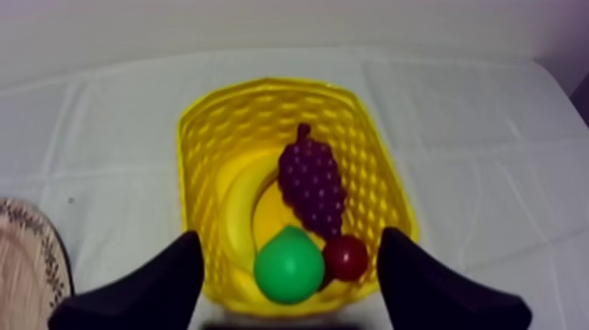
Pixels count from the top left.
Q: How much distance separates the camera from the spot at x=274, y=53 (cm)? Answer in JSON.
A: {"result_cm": 51.2}
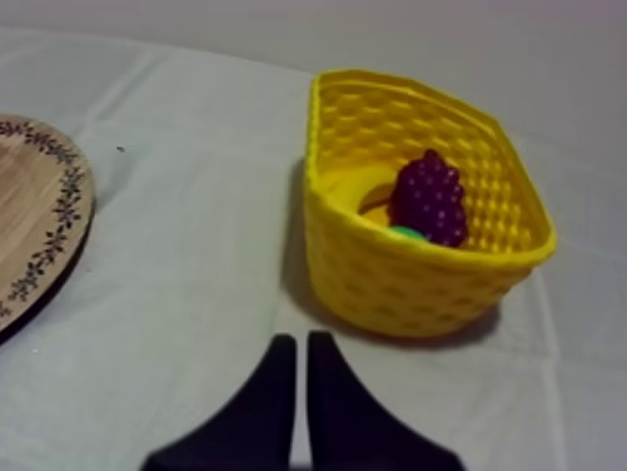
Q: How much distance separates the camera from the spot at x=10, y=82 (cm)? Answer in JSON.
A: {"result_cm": 48.2}
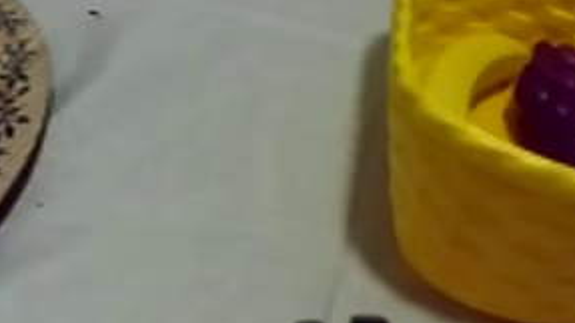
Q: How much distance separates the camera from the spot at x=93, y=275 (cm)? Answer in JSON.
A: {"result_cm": 32.3}
